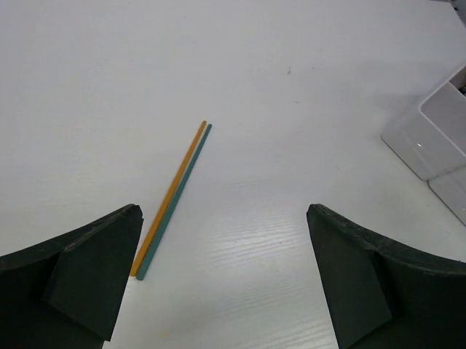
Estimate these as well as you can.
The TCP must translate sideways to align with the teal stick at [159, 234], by 6.8 cm left.
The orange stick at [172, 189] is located 16.3 cm from the end effector's fingertips.
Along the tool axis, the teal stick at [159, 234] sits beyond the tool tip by 5.2 cm.
